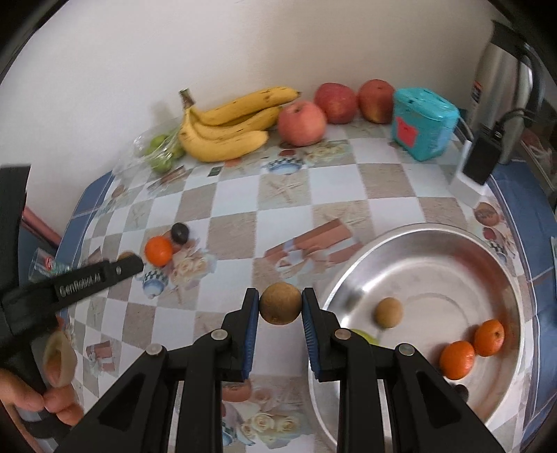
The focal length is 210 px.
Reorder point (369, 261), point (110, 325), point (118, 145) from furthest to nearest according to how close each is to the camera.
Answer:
1. point (118, 145)
2. point (110, 325)
3. point (369, 261)

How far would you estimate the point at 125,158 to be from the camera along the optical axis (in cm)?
40.3

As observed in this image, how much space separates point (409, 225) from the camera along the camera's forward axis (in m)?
0.17

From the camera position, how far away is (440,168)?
23.1cm

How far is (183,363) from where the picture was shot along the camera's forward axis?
0.201ft

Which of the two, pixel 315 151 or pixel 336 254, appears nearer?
pixel 336 254

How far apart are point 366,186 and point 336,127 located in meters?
0.14

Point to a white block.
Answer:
(465, 188)

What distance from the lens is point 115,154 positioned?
0.46m

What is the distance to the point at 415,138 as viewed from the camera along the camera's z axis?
0.724 feet

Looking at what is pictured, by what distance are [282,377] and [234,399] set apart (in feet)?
0.18

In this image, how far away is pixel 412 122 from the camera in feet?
0.68

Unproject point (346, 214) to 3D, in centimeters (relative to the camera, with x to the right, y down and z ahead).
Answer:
(7.7, -2.8, 23.1)

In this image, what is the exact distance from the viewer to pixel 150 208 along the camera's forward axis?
1.072 ft

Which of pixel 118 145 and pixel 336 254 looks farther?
pixel 118 145

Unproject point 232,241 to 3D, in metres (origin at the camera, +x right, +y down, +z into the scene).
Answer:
(-0.053, 0.002, 0.252)

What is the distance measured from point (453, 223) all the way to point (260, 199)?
0.812ft

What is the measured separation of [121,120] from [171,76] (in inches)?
7.71
